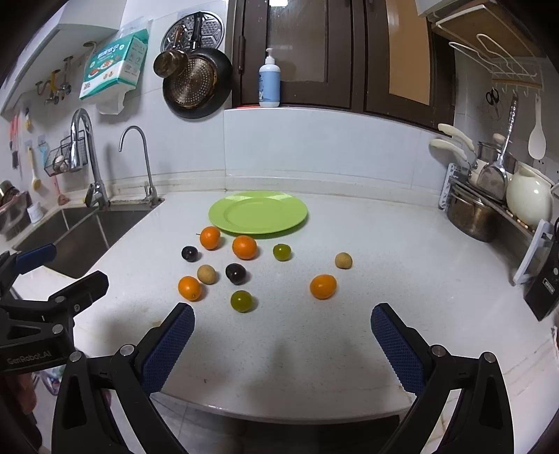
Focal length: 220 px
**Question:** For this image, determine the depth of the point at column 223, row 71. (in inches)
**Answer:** The depth is 16.5 inches.

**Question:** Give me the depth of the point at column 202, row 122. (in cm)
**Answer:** It's 52.8 centimetres away.

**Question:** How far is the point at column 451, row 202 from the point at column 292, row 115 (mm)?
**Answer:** 542 millimetres

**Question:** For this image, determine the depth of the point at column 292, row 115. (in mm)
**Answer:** It's roughly 509 millimetres from the lens.

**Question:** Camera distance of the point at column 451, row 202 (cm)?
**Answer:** 50.7 centimetres or so.

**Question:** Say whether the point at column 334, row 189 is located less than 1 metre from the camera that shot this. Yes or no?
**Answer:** yes

